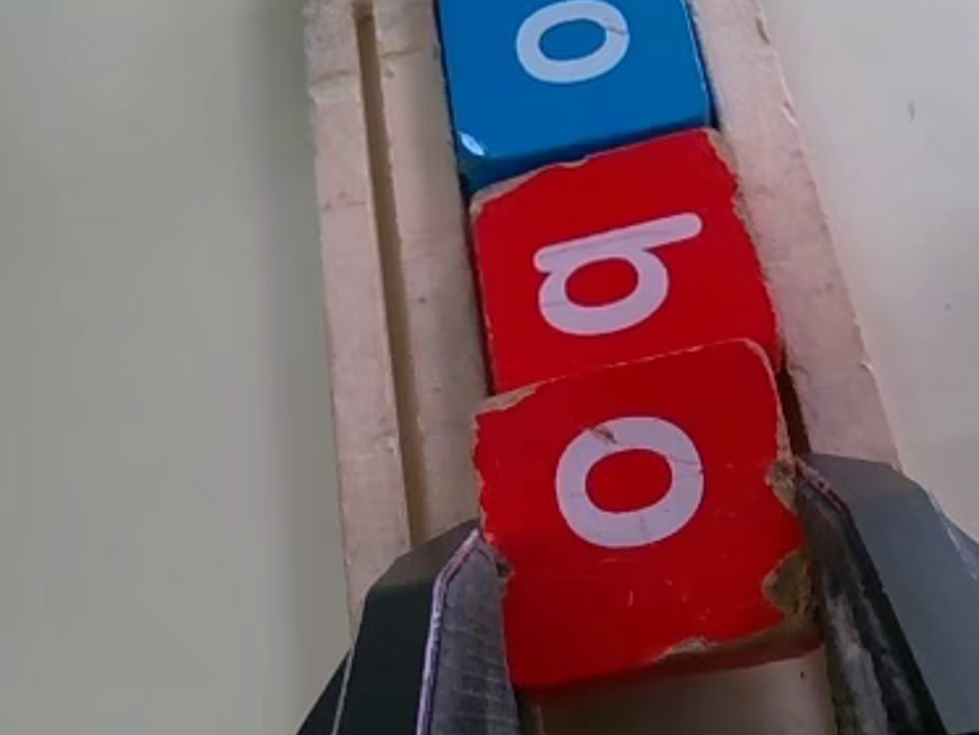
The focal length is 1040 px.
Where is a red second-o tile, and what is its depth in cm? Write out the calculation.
Location: (615, 255)
Endpoints: (480, 282), (751, 245)
Size in pixels = √((751 − 480)² + (282 − 245)²) = 274 px
Actual size ≈ 3.1 cm
Distance = focal length × actual size ÷ size in pixels = 1040 × 3.1 ÷ 274 = 11.8 cm
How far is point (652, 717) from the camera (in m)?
0.109
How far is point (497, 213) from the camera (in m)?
0.122
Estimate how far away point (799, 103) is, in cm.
13.8
